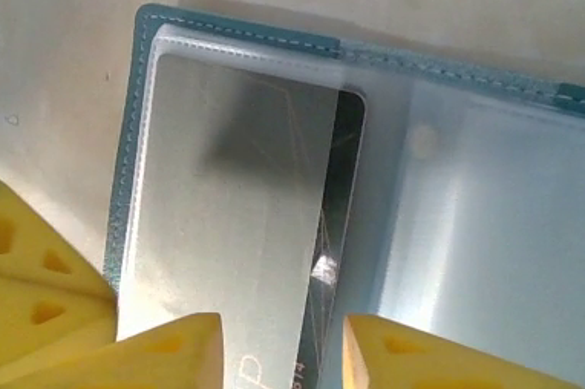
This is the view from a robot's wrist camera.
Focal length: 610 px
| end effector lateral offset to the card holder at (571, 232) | 4.9 centimetres right |
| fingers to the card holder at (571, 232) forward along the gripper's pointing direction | 1.5 centimetres |
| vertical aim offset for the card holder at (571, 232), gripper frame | 1.0 centimetres up |
